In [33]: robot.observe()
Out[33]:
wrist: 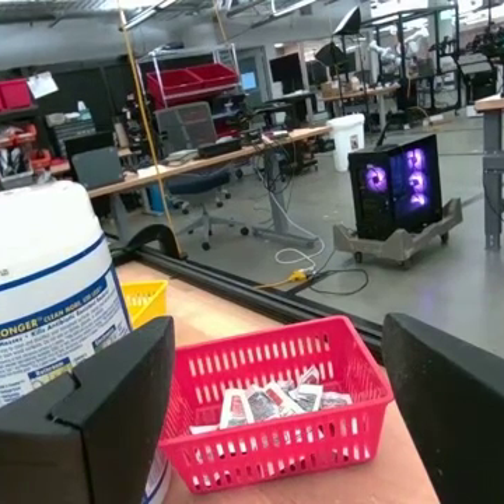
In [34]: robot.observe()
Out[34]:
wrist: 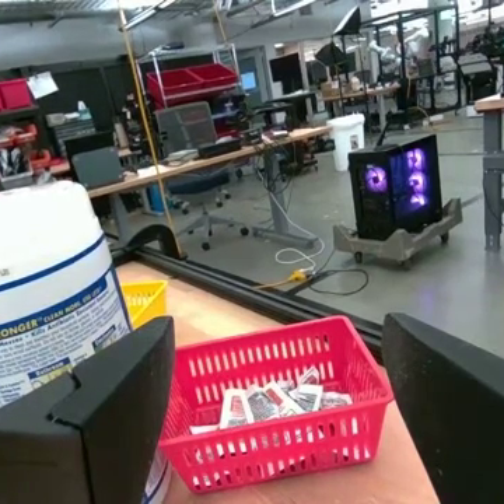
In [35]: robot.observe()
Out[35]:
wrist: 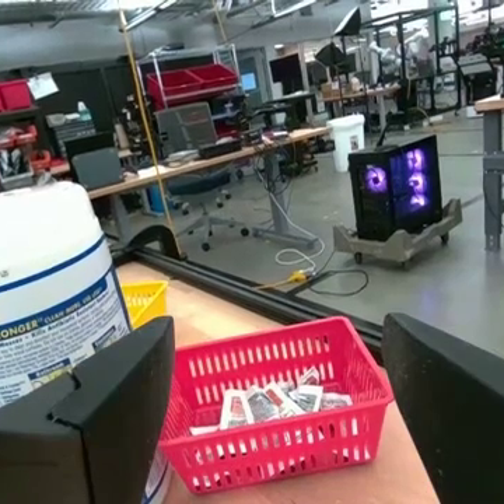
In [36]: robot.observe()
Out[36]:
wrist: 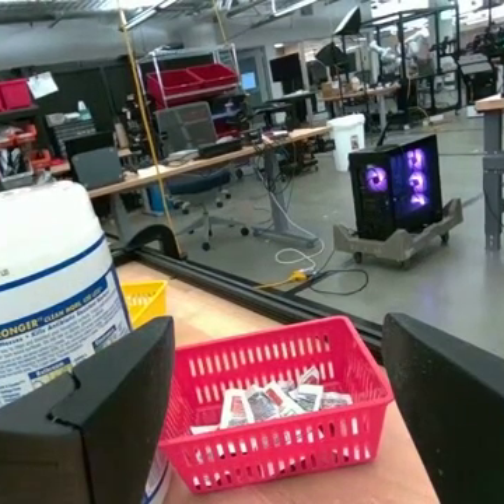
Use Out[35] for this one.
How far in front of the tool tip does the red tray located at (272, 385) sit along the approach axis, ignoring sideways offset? 0.20 m
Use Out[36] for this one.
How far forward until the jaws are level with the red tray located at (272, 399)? 0.18 m
